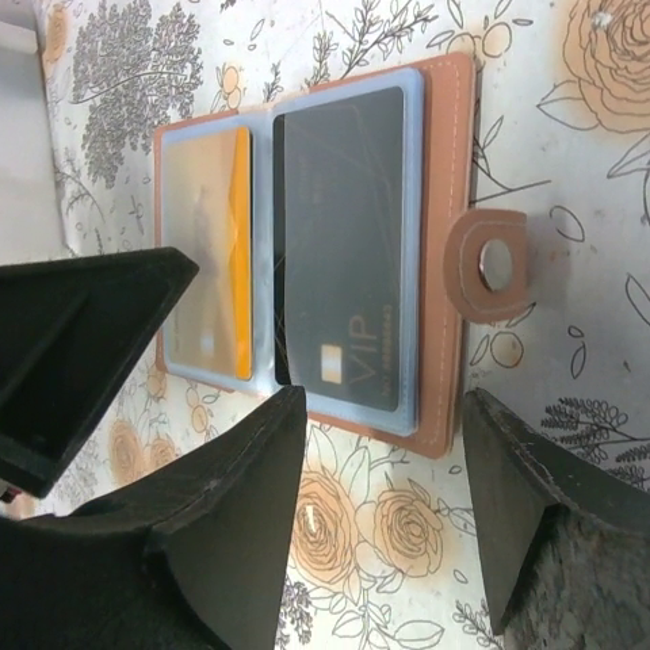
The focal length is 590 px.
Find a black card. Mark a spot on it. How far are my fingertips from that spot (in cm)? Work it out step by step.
Where the fingertips would meet: pixel (384, 403), depth: about 14.9 cm
Black card: pixel (340, 136), depth: about 16.4 cm
Ahead = object depth - fingertip depth = 16.4 - 14.9 = 1.5 cm
Right of the fingertips: about -1.2 cm
Down from the fingertips: about -7.3 cm
Total distance = sqrt(ahead^2 + right^2 + down^2) = sqrt(1.5^2 + (-1.2)^2 + (-7.3)^2) = 7.5 cm
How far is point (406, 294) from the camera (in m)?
0.155
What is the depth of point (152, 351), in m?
0.270
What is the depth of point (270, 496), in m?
0.104
